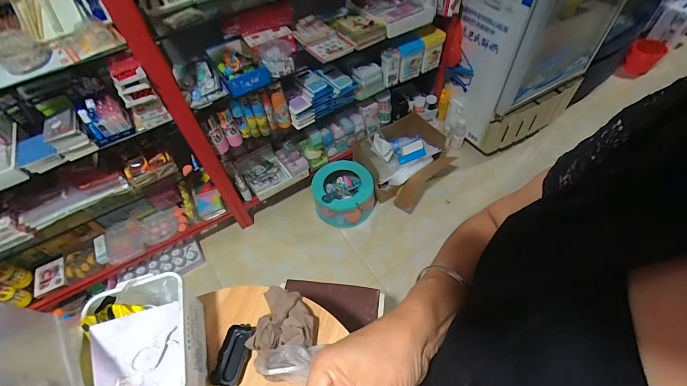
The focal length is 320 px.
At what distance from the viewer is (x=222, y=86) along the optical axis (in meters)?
1.090

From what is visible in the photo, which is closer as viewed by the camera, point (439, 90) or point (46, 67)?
point (46, 67)

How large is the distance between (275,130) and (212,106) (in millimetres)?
273

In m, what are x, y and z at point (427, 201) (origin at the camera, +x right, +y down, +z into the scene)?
(0.419, 0.042, 1.627)

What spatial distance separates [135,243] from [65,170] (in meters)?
0.415

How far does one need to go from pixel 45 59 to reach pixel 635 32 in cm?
279.9

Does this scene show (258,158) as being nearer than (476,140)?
Yes

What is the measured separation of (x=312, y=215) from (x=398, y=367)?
4.510ft

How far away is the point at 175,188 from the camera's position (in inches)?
56.01

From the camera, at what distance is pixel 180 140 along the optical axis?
1299 millimetres

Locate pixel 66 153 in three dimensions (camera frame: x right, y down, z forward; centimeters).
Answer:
(-79.9, -11.5, 93.6)

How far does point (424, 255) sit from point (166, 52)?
128.7cm

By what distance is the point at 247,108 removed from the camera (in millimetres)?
1211

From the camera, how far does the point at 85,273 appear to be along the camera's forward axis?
1.301m

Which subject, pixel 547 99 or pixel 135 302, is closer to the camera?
pixel 135 302

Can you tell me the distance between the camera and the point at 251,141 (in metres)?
1.395

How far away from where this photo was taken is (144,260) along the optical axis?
1.407m

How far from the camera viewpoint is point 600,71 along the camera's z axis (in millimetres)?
1853

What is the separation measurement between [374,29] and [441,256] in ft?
3.906

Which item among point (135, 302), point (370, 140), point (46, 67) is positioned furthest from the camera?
point (370, 140)

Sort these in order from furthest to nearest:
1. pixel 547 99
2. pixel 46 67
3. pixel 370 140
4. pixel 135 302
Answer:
pixel 547 99, pixel 370 140, pixel 46 67, pixel 135 302

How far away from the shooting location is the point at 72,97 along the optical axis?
959 mm

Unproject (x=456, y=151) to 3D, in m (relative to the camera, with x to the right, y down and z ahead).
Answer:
(0.625, -0.232, 1.798)
